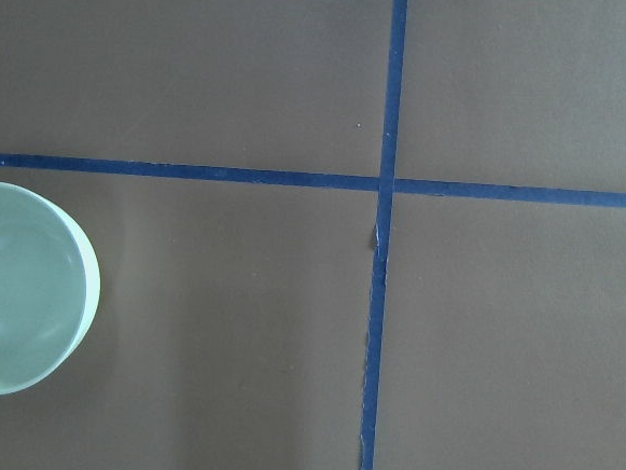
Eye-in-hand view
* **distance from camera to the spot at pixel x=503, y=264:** 13.8 inches
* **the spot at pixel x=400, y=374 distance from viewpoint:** 14.0 inches
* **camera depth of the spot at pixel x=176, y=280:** 14.4 inches
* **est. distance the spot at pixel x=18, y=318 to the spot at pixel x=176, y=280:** 4.7 inches
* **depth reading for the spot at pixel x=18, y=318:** 14.3 inches
